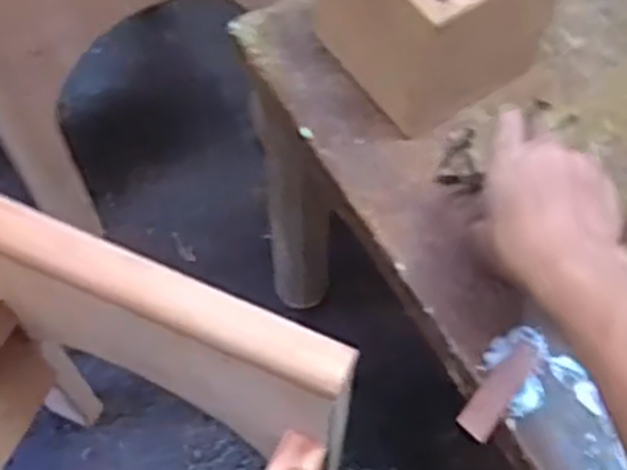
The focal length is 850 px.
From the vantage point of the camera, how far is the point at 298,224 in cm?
95.4

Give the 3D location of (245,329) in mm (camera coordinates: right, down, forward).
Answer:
(-43, 61, 550)

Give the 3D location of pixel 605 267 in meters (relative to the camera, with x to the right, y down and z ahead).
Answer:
(0.154, 0.017, 0.439)

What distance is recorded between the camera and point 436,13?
1.852 feet

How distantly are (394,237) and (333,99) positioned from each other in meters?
0.138

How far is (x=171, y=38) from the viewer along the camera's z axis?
1.411m

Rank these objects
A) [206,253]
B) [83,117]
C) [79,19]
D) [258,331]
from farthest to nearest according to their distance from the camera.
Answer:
1. [83,117]
2. [206,253]
3. [79,19]
4. [258,331]

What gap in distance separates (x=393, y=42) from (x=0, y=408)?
498mm

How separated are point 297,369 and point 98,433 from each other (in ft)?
2.101

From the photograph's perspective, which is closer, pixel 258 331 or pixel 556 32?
pixel 258 331

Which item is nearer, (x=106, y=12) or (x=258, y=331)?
(x=258, y=331)

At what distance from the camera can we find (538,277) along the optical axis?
450mm

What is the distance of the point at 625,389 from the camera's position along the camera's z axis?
1.299 ft

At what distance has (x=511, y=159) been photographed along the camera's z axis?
51.3 centimetres

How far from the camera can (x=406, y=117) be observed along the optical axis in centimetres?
67.6

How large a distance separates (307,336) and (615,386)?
0.196 m

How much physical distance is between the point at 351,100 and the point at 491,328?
0.221m

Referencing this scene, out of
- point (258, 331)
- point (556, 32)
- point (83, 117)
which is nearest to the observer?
point (258, 331)

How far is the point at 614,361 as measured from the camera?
407 mm

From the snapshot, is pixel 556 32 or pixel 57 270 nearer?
pixel 57 270

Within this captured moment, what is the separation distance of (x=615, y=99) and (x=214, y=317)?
0.394 meters

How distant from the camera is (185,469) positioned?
3.516ft

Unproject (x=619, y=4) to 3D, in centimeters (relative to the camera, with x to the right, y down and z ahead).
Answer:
(28.0, -21.0, 76.5)
